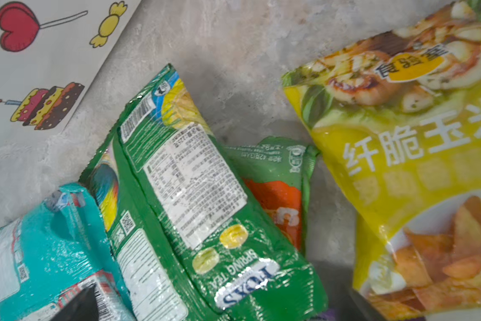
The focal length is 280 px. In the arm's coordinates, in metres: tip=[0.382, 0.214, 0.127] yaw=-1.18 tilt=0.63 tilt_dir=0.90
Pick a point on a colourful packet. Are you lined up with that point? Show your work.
Colourful packet: at (221, 284)
Going straight down, the gripper lands at: (254, 252)
Error right in the image ~ -0.020 m
Error up in the image ~ -0.019 m
Image right, in the arm's axes = (cos(yaw), sin(yaw)) = (cos(-1.18), sin(-1.18)) = (0.381, -0.925)
Image up, in the arm's axes = (-sin(yaw), cos(yaw)) = (0.925, 0.381)
Move = error right * image right + error up * image up = -0.020 * (0.381, -0.925) + (-0.019) * (0.925, 0.381) = (-0.025, 0.011) m
Target = tip + move = (0.382, 0.214) + (-0.025, 0.011) = (0.357, 0.225) m
Length of the move = sqrt((-0.025)**2 + 0.011**2) = 0.027 m
Lined up (within 0.02 m)? 0.027 >= 0.02, so no
